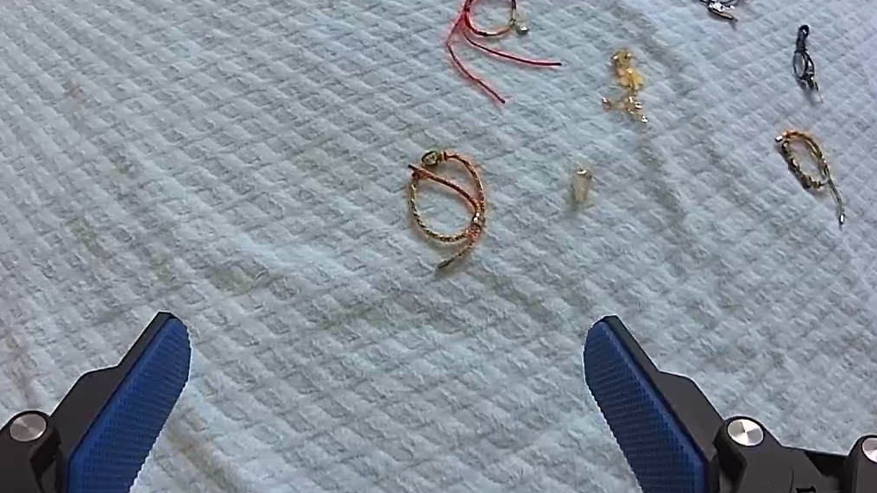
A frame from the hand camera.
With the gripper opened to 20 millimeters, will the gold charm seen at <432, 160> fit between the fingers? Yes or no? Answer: no
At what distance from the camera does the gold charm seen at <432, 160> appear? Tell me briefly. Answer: Its depth is about 333 millimeters.
